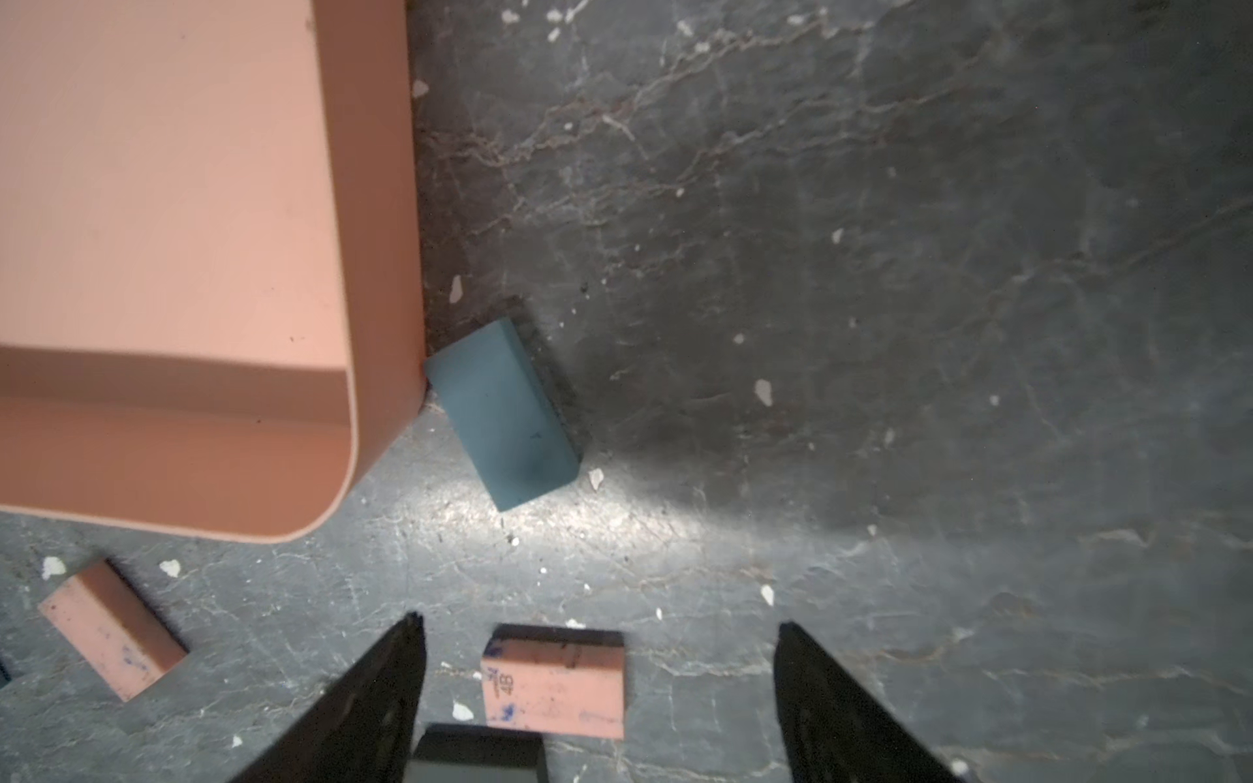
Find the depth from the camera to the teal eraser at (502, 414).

Roughly 11.6 centimetres

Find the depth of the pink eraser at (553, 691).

Roughly 13.5 centimetres

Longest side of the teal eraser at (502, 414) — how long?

Roughly 4.4 centimetres

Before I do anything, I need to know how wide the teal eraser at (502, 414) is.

Roughly 2.6 centimetres

